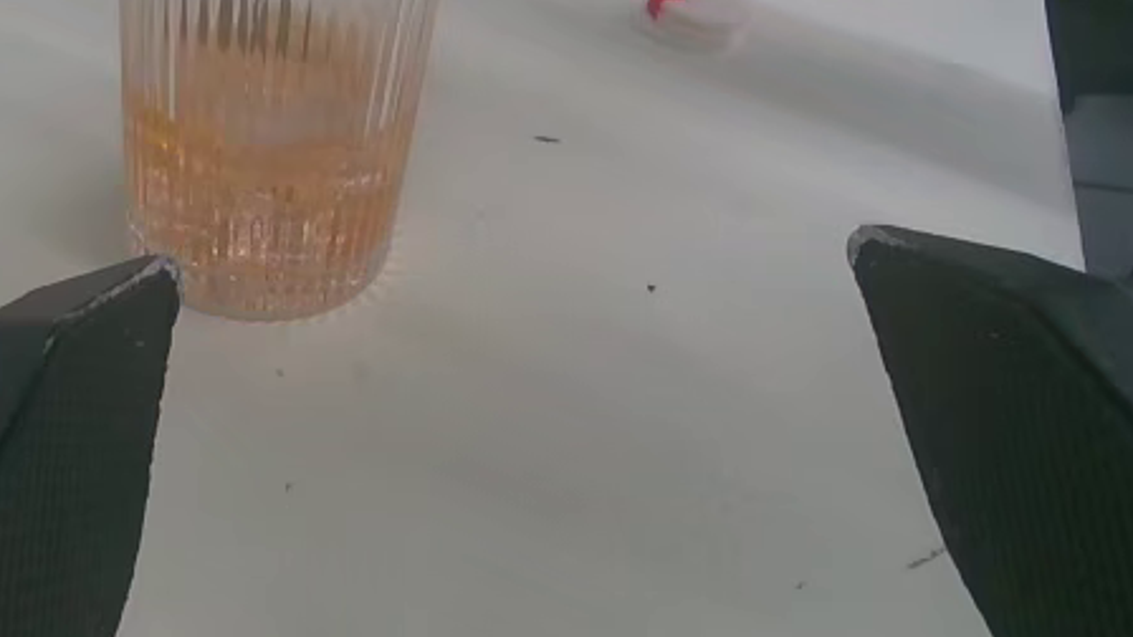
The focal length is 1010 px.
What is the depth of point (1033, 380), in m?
0.07
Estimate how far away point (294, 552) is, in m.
0.19
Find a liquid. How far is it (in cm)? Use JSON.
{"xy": [261, 183], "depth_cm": 21.3}
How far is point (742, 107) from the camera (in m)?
0.35
